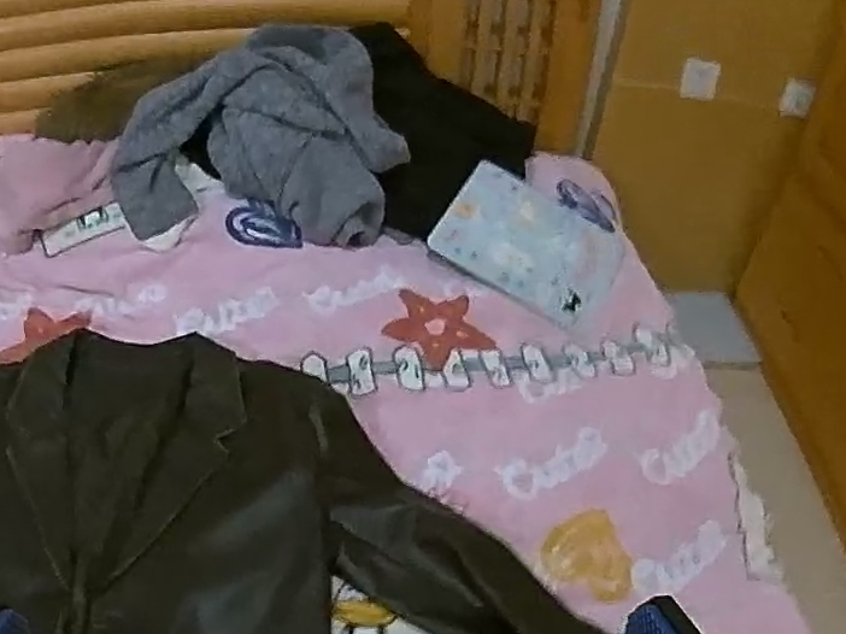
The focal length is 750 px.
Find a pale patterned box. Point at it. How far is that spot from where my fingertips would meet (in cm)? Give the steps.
Where the fingertips would meet: at (321, 617), depth ~ 12.9 cm
Pale patterned box: at (524, 246), depth ~ 117.0 cm
Forward = object depth - fingertip depth = 117.0 - 12.9 = 104.1 cm
Right of the fingertips ~ 33.9 cm
Down from the fingertips ~ -30.2 cm
Distance = sqrt(forward**2 + right**2 + down**2) = sqrt(104.1**2 + 33.9**2 + (-30.2)**2) = 113.6 cm
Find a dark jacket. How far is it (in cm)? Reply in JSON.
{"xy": [121, 626], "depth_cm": 75.1}
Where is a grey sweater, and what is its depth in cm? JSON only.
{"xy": [265, 144], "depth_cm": 107.9}
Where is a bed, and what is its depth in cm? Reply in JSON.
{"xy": [651, 445], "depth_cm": 94.5}
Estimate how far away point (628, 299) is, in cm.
111.9
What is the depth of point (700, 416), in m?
0.966
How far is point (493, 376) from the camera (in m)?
1.026
